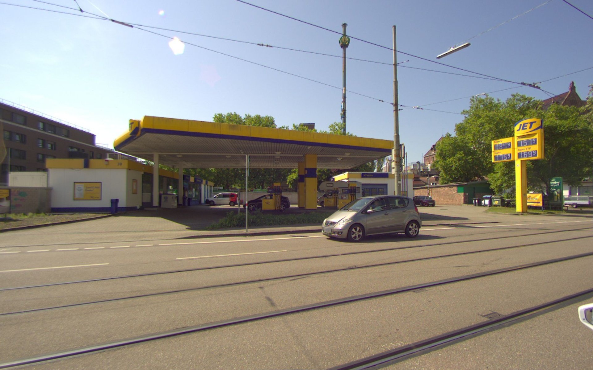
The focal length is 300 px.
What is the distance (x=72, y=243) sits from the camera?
10079 millimetres

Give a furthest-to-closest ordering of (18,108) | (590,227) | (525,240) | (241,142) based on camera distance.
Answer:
(18,108) → (241,142) → (590,227) → (525,240)

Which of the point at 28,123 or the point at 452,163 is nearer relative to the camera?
the point at 452,163

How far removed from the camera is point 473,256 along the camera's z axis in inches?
291

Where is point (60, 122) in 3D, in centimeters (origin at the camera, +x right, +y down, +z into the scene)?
(-5267, -1370, 6734)

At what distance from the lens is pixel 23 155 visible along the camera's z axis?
5760 centimetres

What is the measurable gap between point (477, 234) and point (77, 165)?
78.9 ft

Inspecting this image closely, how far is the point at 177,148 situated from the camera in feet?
77.9

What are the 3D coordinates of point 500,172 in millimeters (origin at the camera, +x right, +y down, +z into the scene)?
(21771, -1574, 32826)

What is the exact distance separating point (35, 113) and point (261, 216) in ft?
224

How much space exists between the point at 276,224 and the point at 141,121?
899cm

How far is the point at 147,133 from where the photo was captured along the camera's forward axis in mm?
18107

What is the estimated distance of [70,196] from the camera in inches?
821

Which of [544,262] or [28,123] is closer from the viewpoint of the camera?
[544,262]

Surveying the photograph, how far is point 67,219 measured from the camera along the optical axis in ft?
51.9

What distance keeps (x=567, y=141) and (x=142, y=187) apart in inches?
1638

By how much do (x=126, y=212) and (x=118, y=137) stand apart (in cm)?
503

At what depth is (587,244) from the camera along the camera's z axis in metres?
9.20

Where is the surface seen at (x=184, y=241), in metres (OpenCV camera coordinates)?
(-4.01, 1.84, 10.66)

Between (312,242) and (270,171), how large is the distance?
51.6 meters

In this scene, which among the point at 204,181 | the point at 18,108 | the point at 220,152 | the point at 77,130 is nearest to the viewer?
the point at 220,152

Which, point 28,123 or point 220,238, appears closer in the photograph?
point 220,238

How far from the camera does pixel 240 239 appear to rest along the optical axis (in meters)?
11.1
